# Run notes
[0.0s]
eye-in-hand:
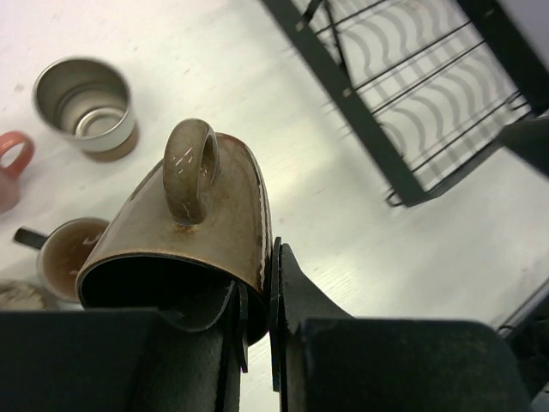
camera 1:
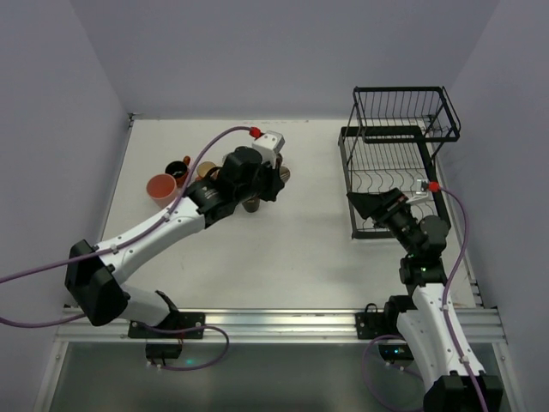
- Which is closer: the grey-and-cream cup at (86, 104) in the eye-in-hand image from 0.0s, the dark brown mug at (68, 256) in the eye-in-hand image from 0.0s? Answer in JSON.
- {"answer": "dark brown mug"}
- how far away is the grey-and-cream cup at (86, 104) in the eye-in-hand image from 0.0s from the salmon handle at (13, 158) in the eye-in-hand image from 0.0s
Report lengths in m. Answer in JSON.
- {"answer_m": 0.09}
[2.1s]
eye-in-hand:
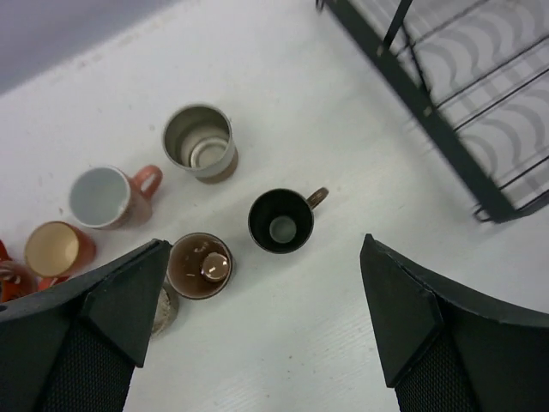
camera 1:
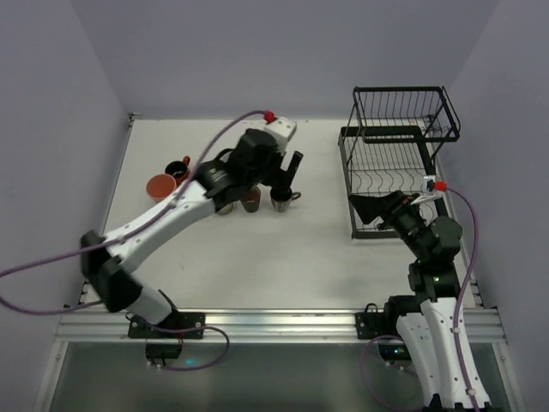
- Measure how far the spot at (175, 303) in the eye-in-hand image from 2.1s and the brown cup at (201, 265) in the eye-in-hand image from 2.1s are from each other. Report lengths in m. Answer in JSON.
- {"answer_m": 0.06}
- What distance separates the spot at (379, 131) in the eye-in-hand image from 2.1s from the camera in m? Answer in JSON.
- {"answer_m": 0.43}
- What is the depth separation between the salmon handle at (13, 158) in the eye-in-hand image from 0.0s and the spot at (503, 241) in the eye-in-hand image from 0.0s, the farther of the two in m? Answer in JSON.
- {"answer_m": 0.12}
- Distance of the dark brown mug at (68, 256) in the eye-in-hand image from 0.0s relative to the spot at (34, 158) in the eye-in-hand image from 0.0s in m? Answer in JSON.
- {"answer_m": 0.13}
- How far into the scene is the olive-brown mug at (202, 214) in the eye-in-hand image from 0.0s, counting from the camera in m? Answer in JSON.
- {"answer_m": 0.10}
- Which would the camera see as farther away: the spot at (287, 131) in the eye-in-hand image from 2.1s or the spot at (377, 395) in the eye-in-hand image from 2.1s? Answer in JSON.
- {"answer": "spot at (287, 131) in the eye-in-hand image from 2.1s"}
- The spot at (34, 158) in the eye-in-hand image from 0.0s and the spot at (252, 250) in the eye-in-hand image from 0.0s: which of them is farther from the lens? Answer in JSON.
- {"answer": "spot at (34, 158) in the eye-in-hand image from 0.0s"}
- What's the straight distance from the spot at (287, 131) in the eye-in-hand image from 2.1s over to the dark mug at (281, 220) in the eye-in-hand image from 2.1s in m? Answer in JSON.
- {"answer_m": 0.12}
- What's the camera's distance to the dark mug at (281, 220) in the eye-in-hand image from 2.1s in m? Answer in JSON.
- {"answer_m": 0.41}
